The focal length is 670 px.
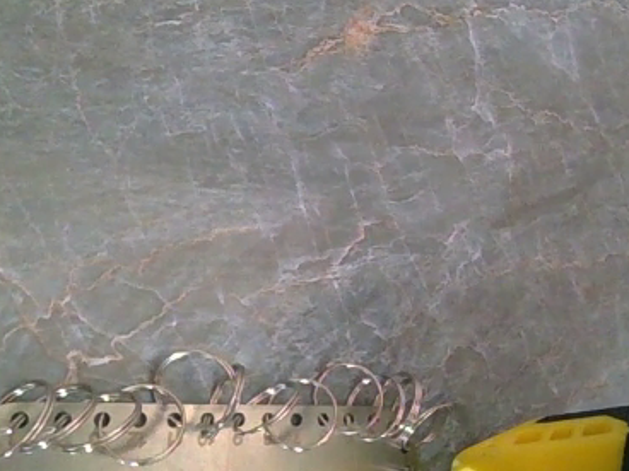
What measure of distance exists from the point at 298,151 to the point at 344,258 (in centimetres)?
4.0

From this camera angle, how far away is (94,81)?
196 mm

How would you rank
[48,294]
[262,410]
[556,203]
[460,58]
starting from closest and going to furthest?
[48,294] → [262,410] → [460,58] → [556,203]

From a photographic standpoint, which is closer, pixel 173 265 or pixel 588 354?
pixel 173 265

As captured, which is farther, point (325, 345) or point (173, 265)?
point (325, 345)

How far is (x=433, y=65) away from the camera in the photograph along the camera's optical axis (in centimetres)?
27.0

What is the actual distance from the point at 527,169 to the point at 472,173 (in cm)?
3.4

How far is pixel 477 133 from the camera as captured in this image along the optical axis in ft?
0.911

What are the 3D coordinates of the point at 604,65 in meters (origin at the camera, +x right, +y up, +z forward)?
(0.147, 0.087, 0.336)

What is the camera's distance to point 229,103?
21.8cm

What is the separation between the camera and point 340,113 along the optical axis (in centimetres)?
24.1

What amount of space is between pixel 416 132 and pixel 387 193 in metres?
0.030

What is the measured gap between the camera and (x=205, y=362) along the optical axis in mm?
201

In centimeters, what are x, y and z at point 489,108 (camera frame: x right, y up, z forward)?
(7.5, 5.4, 28.4)

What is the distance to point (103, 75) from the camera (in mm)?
198

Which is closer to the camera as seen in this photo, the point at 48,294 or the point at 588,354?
the point at 48,294

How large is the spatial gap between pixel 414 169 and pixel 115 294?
0.122 meters

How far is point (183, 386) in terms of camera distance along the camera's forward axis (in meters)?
0.196

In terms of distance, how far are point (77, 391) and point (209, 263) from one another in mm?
53

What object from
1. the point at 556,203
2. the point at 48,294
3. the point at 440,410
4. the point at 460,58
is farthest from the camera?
the point at 556,203

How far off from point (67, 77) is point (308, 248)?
89mm

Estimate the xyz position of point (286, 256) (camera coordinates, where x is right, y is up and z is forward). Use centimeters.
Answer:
(-0.9, -0.7, 22.1)

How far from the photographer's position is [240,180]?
216 millimetres
